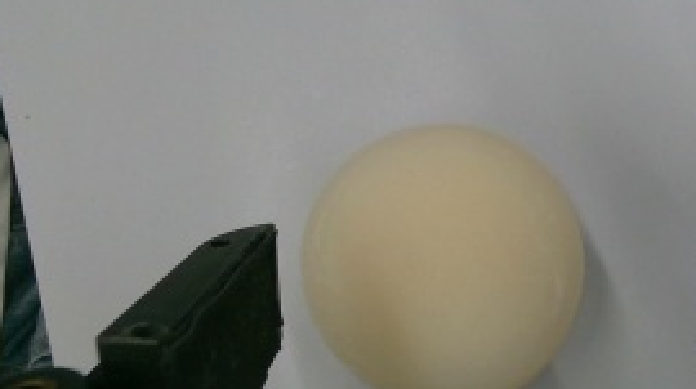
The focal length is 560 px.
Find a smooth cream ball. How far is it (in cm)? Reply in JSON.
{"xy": [444, 243], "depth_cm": 12.5}
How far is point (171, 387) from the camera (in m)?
0.063
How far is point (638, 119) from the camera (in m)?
0.170
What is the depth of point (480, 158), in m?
0.131
